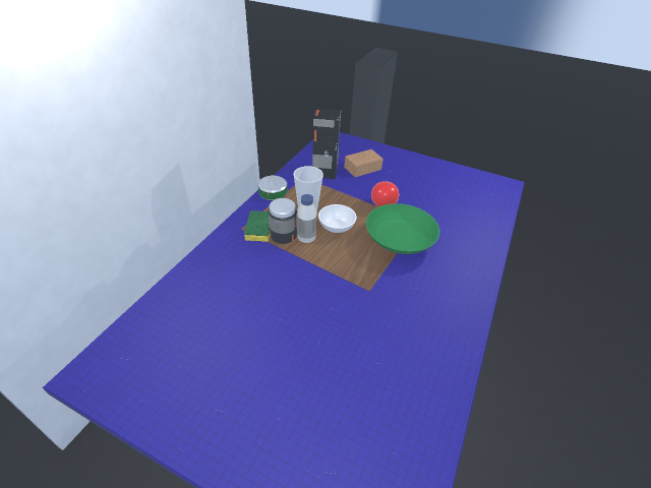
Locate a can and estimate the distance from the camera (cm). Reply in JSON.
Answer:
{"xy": [273, 187], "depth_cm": 117.0}

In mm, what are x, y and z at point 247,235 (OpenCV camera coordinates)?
(-199, -22, 1040)

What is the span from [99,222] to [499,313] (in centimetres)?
158.6

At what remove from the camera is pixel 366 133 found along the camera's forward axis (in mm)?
2279

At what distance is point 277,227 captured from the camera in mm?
1005

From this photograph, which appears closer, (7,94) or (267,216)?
(7,94)

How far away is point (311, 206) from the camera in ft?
3.256

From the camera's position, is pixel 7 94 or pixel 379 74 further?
pixel 379 74

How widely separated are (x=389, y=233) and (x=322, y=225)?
180 mm

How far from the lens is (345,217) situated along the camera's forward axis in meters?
1.121

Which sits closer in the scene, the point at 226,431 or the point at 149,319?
the point at 226,431

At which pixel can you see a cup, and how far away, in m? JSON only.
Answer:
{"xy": [308, 187], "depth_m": 1.070}

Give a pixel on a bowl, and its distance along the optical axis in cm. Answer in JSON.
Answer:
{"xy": [402, 228], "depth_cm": 110.7}

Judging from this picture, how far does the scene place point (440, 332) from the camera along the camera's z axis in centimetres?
86.7

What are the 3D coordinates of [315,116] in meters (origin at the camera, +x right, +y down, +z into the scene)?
(-0.028, -0.365, 1.159)

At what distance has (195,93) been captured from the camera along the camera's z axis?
4.304 ft

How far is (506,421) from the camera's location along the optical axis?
1.432 meters

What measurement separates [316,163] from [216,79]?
19.02 inches

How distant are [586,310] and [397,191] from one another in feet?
4.136

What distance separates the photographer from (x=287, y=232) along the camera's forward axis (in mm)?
1017

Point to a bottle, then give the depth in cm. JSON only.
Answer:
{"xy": [306, 220], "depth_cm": 100.3}
